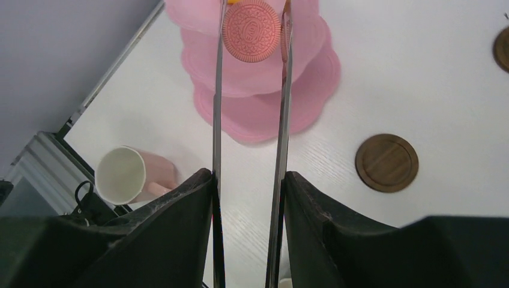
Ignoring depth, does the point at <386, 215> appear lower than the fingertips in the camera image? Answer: yes
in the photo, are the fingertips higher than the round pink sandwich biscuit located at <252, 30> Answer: no
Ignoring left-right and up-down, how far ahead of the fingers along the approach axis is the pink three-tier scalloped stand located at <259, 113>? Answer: approximately 24.1 centimeters
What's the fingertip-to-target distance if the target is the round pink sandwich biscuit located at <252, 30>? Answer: approximately 8.3 centimeters
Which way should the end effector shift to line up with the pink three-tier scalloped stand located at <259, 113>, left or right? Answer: right
